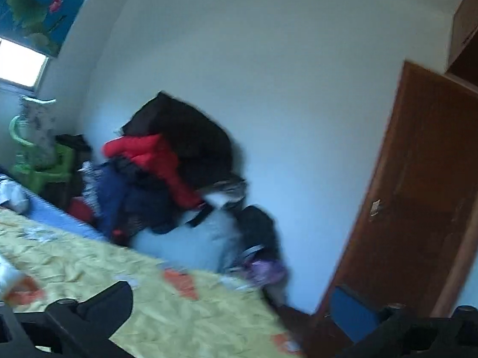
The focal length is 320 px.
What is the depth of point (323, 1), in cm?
210.1
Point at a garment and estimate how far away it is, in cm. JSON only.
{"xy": [203, 147], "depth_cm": 189.9}
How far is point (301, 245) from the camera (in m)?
2.167
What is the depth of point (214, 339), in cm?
60.2
